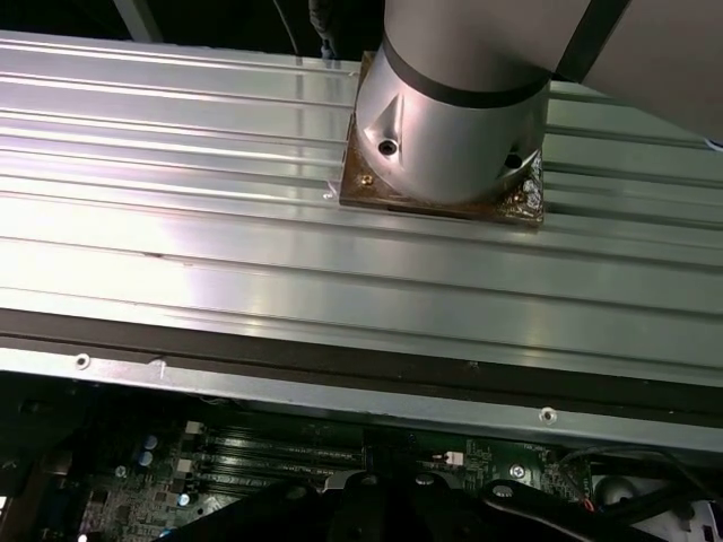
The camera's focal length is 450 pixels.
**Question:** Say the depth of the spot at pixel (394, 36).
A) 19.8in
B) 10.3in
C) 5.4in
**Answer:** B

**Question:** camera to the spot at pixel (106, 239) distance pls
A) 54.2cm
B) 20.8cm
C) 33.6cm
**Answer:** C

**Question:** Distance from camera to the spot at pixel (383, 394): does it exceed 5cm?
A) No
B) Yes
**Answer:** B

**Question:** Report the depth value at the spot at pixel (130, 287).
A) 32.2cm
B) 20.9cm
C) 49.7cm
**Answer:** A

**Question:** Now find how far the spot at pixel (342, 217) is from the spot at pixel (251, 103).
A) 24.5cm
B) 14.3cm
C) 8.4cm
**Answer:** B

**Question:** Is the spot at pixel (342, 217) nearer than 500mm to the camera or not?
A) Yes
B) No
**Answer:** A

